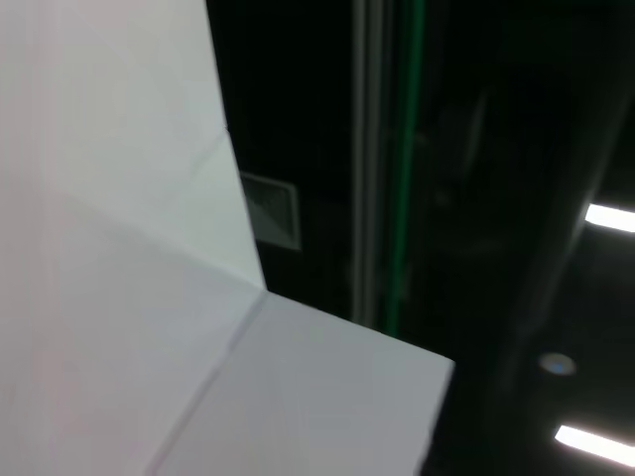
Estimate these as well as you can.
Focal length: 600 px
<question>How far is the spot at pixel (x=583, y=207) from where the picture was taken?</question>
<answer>2.453 metres from the camera.</answer>
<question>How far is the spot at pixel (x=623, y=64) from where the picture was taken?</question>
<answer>2.095 metres from the camera.</answer>
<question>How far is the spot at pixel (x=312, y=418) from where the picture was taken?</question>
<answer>1.022 metres from the camera.</answer>
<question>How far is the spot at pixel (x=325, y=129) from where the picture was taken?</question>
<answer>2.620 metres from the camera.</answer>
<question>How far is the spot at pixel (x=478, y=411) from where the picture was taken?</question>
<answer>3.367 metres from the camera.</answer>
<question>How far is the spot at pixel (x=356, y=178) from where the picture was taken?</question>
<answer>2.584 metres from the camera.</answer>
